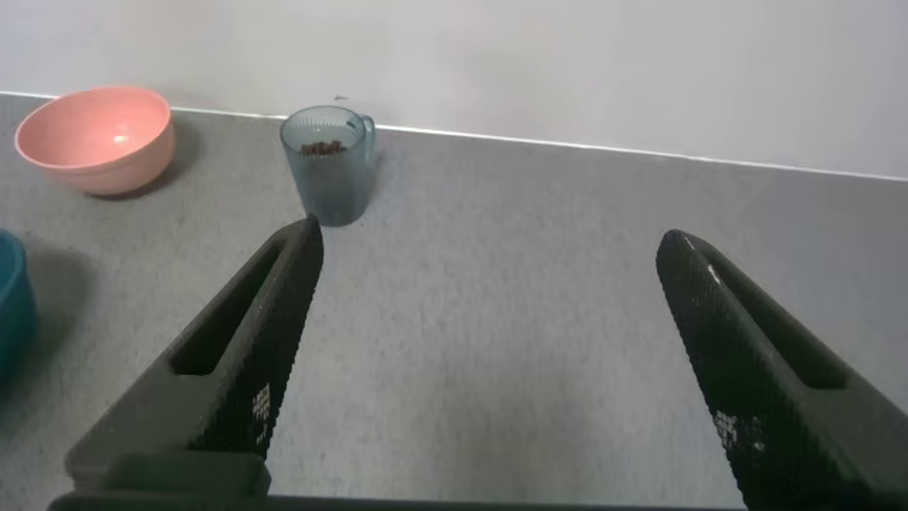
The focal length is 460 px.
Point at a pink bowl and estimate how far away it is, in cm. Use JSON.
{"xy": [95, 136], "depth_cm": 54.3}
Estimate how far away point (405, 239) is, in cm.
51.9
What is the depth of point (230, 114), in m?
0.64
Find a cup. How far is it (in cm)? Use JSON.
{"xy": [332, 165], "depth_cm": 45.0}
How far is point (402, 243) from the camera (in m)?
0.52
